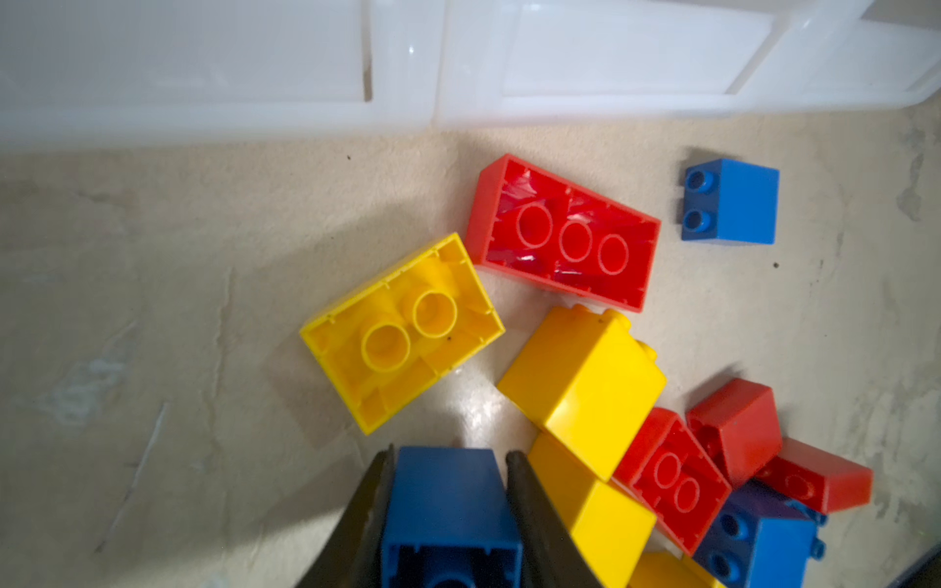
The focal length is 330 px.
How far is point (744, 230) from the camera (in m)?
0.142
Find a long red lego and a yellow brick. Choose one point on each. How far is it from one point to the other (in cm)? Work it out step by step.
Long red lego: at (550, 233), depth ≈ 10.4 cm
Yellow brick: at (583, 380), depth ≈ 10.0 cm
Difference in the image plane ≈ 4.3 cm
Depth difference = 10.4 − 10.0 = 0.4 cm
Distance = √(difference in the image plane² + depth difference²) = √(4.3² + 0.4²) = 4.3 cm
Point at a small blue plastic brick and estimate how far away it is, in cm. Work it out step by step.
Pixel: (730, 199)
Edge pixels: (684, 198), (777, 204)
Size in the image = √((777 − 684)² + (204 − 198)²) = 93 px
True size ≈ 4.1 cm
Depth = focal length × true size / size in the image = 330 × 4.1 / 93 = 14.5 cm
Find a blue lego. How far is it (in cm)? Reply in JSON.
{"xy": [759, 544], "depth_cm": 13.1}
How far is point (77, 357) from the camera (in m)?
0.086
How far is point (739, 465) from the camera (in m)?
0.150
